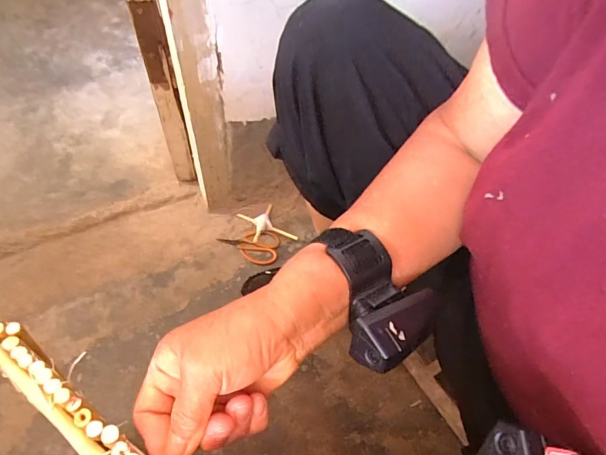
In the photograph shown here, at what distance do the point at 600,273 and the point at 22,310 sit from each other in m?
0.83

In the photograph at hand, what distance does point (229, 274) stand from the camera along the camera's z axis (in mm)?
719

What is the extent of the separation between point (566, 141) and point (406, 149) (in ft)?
0.43

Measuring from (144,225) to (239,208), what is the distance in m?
0.20

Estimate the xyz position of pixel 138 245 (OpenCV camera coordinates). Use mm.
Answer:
(-341, 39, 752)

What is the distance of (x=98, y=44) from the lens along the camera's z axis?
114.7cm

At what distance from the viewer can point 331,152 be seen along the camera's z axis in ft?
1.17

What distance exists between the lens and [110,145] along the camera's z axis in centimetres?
88.0

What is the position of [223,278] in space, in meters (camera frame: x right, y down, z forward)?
(-0.155, 0.101, 0.715)

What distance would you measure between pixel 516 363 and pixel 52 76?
1.24 meters

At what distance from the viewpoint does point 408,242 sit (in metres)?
0.28

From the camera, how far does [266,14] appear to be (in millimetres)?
542

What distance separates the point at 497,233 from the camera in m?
0.24

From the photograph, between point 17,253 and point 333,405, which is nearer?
point 333,405

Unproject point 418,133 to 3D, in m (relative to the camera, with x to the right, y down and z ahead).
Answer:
(0.093, -0.075, 0.328)

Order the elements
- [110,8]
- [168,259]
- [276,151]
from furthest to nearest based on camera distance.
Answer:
[110,8] > [168,259] > [276,151]

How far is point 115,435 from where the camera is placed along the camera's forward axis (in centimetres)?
19.0

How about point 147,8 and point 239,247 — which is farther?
point 239,247

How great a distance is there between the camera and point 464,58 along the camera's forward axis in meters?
0.78

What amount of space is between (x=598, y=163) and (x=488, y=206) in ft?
0.20

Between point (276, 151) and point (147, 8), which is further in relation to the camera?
point (147, 8)

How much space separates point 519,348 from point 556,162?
0.391 feet

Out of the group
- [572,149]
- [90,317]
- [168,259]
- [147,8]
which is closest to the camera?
[572,149]
